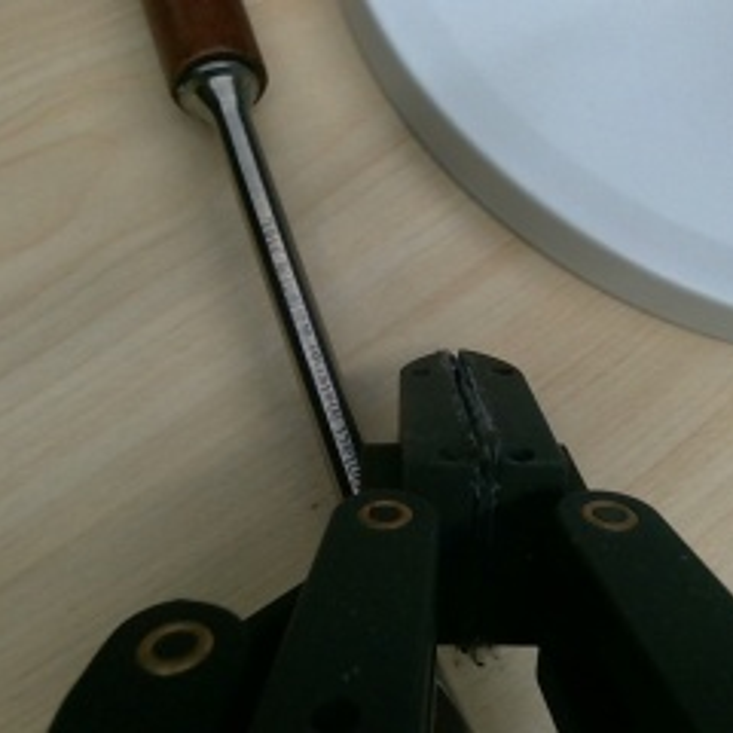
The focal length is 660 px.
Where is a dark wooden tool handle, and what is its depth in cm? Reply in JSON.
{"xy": [218, 38], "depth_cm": 11.2}
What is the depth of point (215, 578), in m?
0.106
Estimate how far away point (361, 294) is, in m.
0.120
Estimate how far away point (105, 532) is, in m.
0.107
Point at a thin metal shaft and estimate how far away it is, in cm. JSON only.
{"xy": [218, 90], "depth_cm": 10.5}
